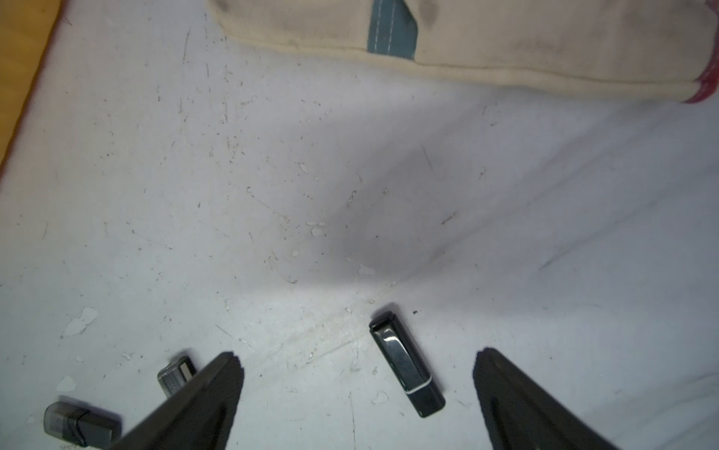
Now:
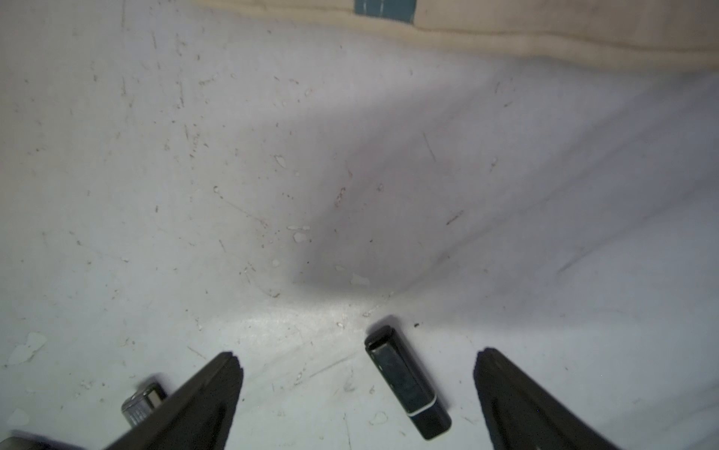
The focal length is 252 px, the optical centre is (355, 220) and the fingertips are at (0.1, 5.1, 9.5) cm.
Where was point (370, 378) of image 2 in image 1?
[373, 360]
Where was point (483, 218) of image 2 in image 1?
[474, 219]
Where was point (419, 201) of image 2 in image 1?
[418, 203]
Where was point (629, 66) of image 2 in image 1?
[593, 95]
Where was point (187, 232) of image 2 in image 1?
[222, 225]
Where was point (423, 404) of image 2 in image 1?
[420, 382]
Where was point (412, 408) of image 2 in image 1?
[409, 386]
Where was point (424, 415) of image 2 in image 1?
[420, 394]
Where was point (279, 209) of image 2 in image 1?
[300, 207]
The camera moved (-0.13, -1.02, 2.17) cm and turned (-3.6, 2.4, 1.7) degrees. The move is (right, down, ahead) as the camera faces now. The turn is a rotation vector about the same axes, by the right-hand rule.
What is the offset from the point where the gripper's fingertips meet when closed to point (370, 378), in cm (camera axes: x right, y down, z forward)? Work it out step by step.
Same point in image 1: (373, 360)
Lens distortion: small
Without the rotation = (373, 360) rotated by (3.6, -2.4, -1.7) degrees = (366, 339)
Disparity in y = 339 − 378 = -39 px
Pixels from centre = 339 − 220 = 119 px
Depth = (focal length × move down − pixels from centre × move ahead) ÷ disparity = (252 × (-1.02) − 119 × 2.17) ÷ (-39) = (-257.04 − 258.23) ÷ (-39) = -515.27 ÷ (-39) = 13.2 cm
Right of the camera ≈ 0.8 cm
Down from the camera ≈ 7.7 cm
From the fingertips = (right, down, depth) − fingertips = (0.8, 7.7, 13.2) − (0.1, 5.1, 9.5) = (0.7, 2.6, 3.7) cm
Between the fingers? no
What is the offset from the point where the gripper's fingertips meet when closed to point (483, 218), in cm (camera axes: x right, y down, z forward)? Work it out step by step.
Same point in image 1: (474, 219)
Lens distortion: small
Without the rotation = (474, 219) rotated by (3.6, -2.4, -1.7) degrees = (461, 200)
Disparity in x = 461 − 483 = -22 px
Pixels from centre = 461 − 355 = 106 px
Depth = (focal length × move right − pixels from centre × move ahead) ÷ disparity = (252 × (-0.13) − 106 × 2.17) ÷ (-22) = (-32.76 − 230.02) ÷ (-22) = -262.78 ÷ (-22) = 11.9 cm
Right of the camera = (x − centre x) × depth ÷ focal length = (483 − 355) × 11.9 ÷ 252 = 6.0 cm
Down from the camera = (y − centre y) × depth ÷ focal length = (218 − 220) × 11.9 ÷ 252 = -0.1 cm
From the fingertips = (right, down, depth) − fingertips = (6.0, -0.1, 11.9) − (0.1, 5.1, 9.5) = (5.9, -5.2, 2.4) cm
Between the fingers? no
